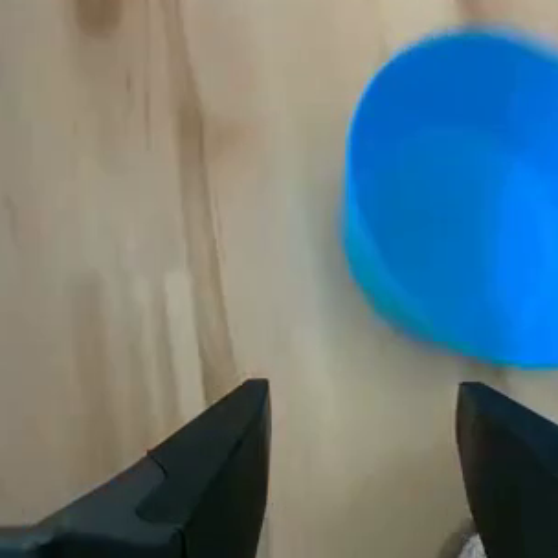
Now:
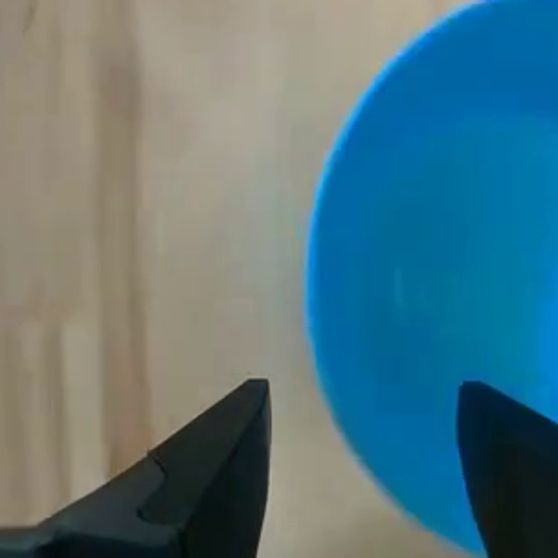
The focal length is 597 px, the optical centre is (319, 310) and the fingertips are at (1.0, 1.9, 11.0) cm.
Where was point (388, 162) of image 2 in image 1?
[378, 166]
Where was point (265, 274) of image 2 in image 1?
[302, 248]
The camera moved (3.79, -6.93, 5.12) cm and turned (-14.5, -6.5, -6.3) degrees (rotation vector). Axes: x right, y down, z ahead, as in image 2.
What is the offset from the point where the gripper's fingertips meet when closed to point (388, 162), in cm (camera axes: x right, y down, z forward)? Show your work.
In image 1: (378, 166)
Lens distortion: small
With the camera's turn undone = (378, 166) rotated by (14.5, 6.5, 6.3) degrees = (484, 0)
Disparity in y = 0 - 162 = -162 px
Pixels from centre = 0 - 310 = -310 px
Depth = (focal length · move down - pixels from centre · move ahead) / disparity = (597 · (-6.93) - (-310) · 5.12) / (-162) = (-4137.21 - (-1587.2)) / (-162) = -2550.01 / (-162) = 15.7 cm
Right of the camera = (x - centre x) · depth / focal length = (388 - 319) · 15.7 / 597 = 1.8 cm
Down from the camera = (y - centre y) · depth / focal length = (162 - 310) · 15.7 / 597 = -3.9 cm
Offset = (right, down, depth) - fingertips = (1.8, -3.9, 15.7) - (1.0, 1.9, 11.0) = (0.8, -5.8, 4.7) cm
Between the fingers? no
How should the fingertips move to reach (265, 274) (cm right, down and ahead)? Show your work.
In image 1: (302, 248)
Lens distortion: small
With the camera's turn undone = (302, 248) rotated by (14.5, 6.5, 6.3) degrees = (387, 89)
Disparity in y = 89 - 274 = -185 px
Pixels from centre = 89 - 310 = -221 px
Depth = (focal length · move down - pixels from centre · move ahead) / disparity = (597 · (-6.93) - (-221) · 5.12) / (-185) = (-4137.21 - (-1131.52)) / (-185) = -3005.69 / (-185) = 16.2 cm
Right of the camera = (x - centre x) · depth / focal length = (265 - 319) · 16.2 / 597 = -1.5 cm
Down from the camera = (y - centre y) · depth / focal length = (274 - 310) · 16.2 / 597 = -1.0 cm
Offset = (right, down, depth) - fingertips = (-1.5, -1.0, 16.2) - (1.0, 1.9, 11.0) = (-2.5, -2.9, 5.2) cm
Between the fingers? no
